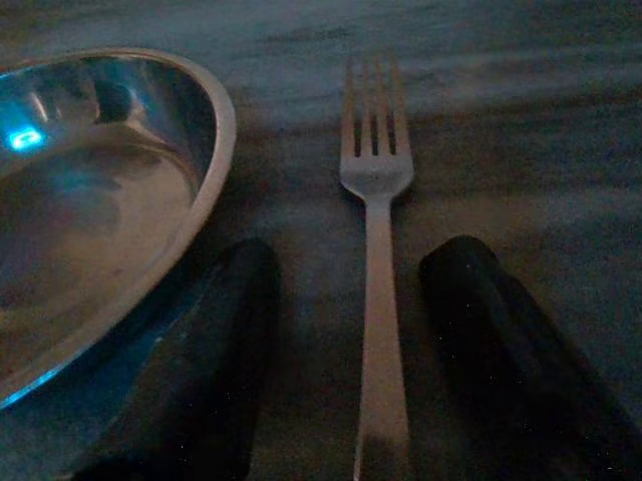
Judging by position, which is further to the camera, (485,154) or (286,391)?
(485,154)

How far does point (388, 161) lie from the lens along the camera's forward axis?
0.419 ft

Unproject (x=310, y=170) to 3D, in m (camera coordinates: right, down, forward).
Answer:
(-0.003, -0.021, 0.131)

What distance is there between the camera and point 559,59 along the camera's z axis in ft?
0.500

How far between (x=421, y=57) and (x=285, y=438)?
0.148 m

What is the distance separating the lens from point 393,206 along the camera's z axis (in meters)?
0.123

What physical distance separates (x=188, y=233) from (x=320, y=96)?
3.54 inches

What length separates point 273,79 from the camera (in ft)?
0.545

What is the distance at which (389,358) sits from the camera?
3.19 inches

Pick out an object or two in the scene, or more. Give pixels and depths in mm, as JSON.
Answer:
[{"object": "round shiny stainless steel bowl", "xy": [111, 199], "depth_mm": 144}, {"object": "slim silver metal fork", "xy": [373, 261], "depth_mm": 103}]

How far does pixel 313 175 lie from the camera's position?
5.12 inches

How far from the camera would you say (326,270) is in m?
0.108

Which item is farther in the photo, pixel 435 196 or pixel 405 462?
pixel 435 196

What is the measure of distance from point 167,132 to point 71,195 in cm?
4.2

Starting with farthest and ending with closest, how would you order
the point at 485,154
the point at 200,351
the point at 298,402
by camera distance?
the point at 485,154, the point at 298,402, the point at 200,351

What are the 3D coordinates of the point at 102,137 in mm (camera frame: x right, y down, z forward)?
(-87, -39, 161)

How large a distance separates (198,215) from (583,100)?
0.429ft

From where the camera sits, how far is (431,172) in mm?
119
